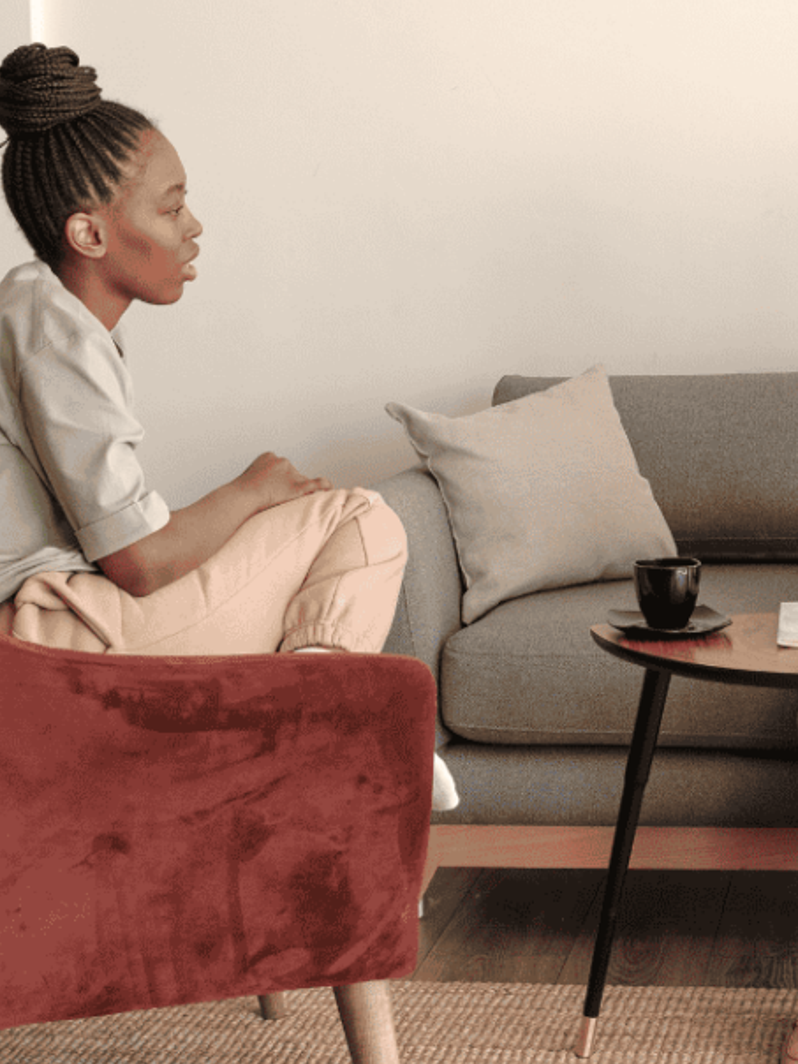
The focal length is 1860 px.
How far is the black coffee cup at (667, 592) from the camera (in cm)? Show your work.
Endpoints: (667, 557), (667, 630)
Real size ≈ 8.0 cm
Apparent size = 630 − 557 = 73 px
Distance = focal length × real size / apparent size = 1860 × 8.0 / 73 = 203.8 cm
